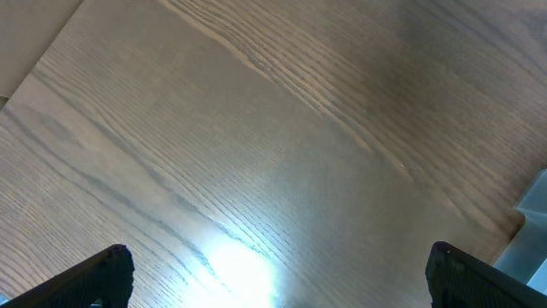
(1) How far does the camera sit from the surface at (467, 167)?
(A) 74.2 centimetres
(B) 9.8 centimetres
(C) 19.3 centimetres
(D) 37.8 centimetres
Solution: (D) 37.8 centimetres
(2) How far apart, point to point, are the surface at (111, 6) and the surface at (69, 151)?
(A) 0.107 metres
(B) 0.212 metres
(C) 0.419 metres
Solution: (B) 0.212 metres
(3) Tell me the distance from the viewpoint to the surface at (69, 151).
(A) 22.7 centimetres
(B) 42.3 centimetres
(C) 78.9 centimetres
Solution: (B) 42.3 centimetres
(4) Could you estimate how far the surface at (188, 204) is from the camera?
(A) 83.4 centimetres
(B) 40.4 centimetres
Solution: (B) 40.4 centimetres
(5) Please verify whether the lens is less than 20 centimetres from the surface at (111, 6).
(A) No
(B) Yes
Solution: (A) No
